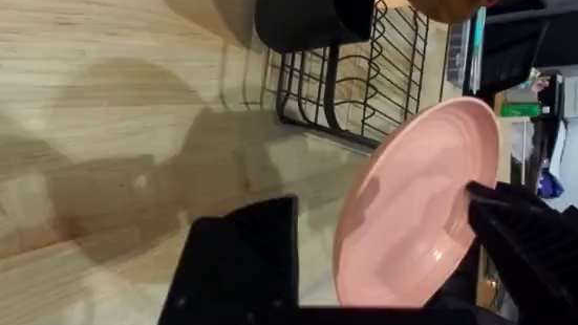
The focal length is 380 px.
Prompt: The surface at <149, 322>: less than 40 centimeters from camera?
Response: yes

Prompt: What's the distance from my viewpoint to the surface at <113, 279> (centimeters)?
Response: approximately 29.3 centimeters

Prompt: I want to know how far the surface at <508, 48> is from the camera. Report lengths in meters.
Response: approximately 1.568 meters

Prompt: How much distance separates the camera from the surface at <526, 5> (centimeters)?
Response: approximately 201.3 centimeters

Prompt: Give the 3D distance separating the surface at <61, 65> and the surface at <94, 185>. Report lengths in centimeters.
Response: approximately 8.4 centimeters

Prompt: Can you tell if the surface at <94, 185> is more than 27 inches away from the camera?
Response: no

